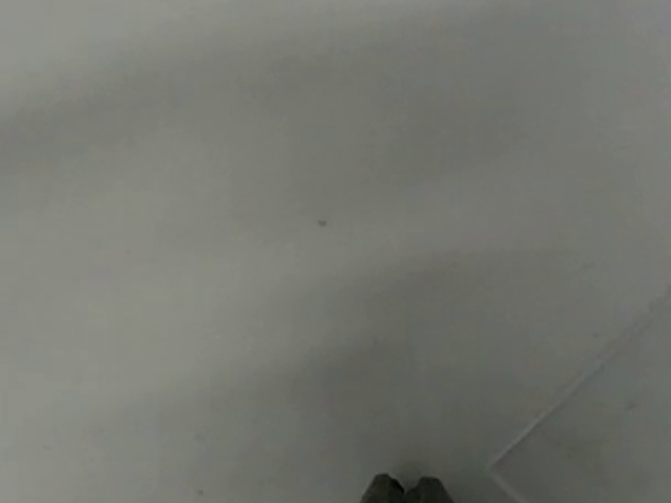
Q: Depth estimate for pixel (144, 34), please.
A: Roughly 142 millimetres from the viewpoint.
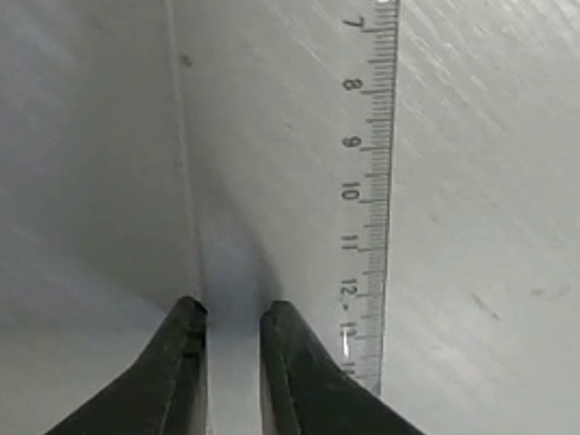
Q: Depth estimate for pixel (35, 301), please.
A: Roughly 146 millimetres from the viewpoint.
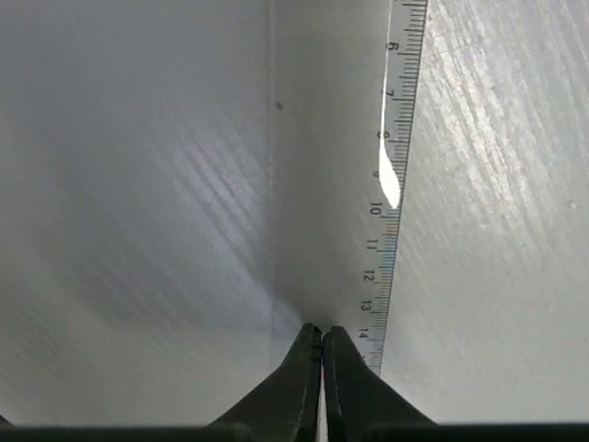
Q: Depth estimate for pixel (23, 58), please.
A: Roughly 122 millimetres from the viewpoint.
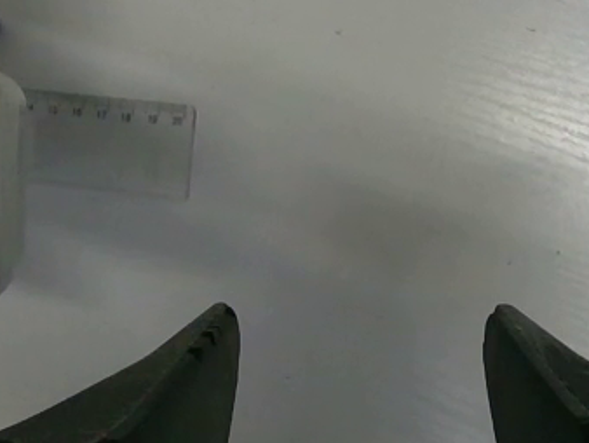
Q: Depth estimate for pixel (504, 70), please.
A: Roughly 207 millimetres from the viewpoint.
